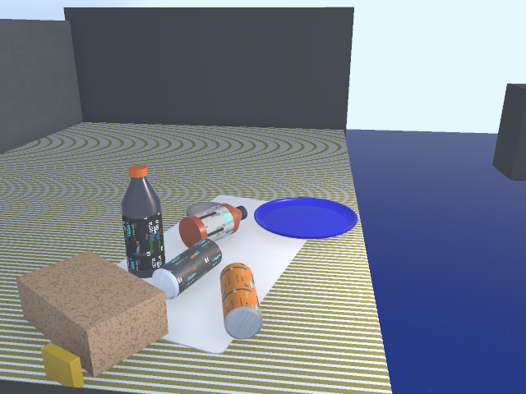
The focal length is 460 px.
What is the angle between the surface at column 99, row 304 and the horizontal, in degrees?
0
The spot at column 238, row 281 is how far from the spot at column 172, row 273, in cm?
11
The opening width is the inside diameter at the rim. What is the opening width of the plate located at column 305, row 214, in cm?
22
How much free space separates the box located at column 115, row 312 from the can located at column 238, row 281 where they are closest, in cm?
8
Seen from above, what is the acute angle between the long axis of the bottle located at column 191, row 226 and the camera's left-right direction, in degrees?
49
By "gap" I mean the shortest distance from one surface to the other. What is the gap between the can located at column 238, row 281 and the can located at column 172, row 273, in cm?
4
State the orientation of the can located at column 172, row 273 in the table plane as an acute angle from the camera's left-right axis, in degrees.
62
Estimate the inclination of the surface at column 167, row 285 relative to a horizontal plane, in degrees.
90
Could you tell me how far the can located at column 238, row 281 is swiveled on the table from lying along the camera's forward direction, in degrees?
8
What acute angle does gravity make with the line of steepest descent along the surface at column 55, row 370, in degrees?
0
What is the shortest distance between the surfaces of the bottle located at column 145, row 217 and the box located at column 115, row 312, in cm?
6
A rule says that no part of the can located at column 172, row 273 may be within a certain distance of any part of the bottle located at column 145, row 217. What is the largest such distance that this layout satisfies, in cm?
3
